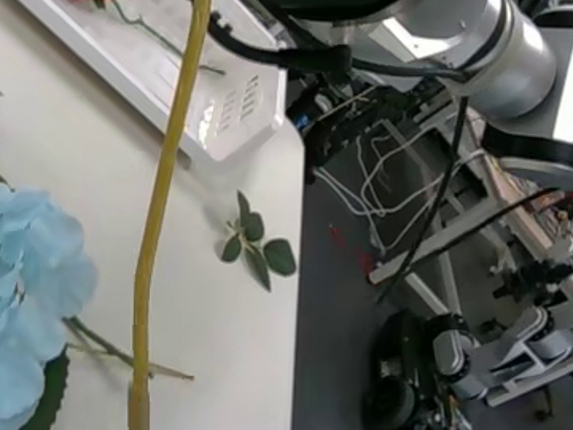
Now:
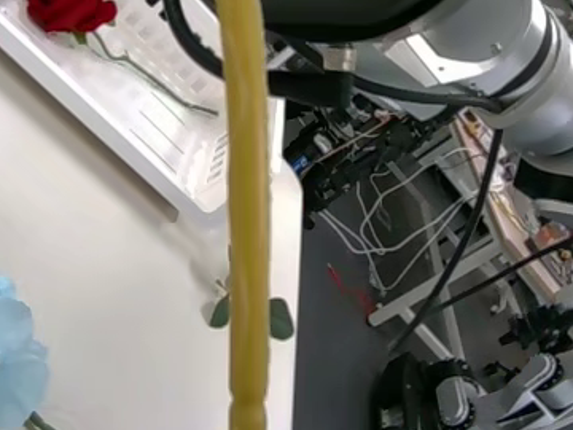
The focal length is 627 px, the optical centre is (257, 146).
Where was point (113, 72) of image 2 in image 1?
[129, 34]
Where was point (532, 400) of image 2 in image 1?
[524, 350]
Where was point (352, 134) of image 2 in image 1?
[351, 94]
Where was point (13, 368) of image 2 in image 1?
[70, 269]
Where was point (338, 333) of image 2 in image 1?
[339, 289]
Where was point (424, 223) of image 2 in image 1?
[423, 185]
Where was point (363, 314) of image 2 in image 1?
[364, 272]
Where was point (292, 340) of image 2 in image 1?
[294, 277]
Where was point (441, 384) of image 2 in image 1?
[438, 337]
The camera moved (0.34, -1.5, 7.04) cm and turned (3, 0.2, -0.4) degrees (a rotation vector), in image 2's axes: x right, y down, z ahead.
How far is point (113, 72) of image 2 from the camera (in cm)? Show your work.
Same point in image 1: (129, 34)
Lens distortion: small
Without the rotation = (129, 34) rotated by (-3, -0.2, 0.4) degrees = (128, 67)
Shift in x = 128 - 113 = 15 px
Pixels from centre = 128 - 257 = -129 px
Depth = (focal length * move right - pixels from centre * move ahead) / shift = (627 * 0.34 - (-129) * 7.04) / 15 = (213.18 - (-908.16)) / 15 = 1121.34 / 15 = 74.8 cm
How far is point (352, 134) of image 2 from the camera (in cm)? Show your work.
Same point in image 1: (351, 94)
Lens distortion: small
Without the rotation = (351, 94) rotated by (-3, -0.2, 0.4) degrees = (349, 128)
Shift in y = 128 - 134 = -6 px, too small to triangulate
Depth ≈ 116.3 cm
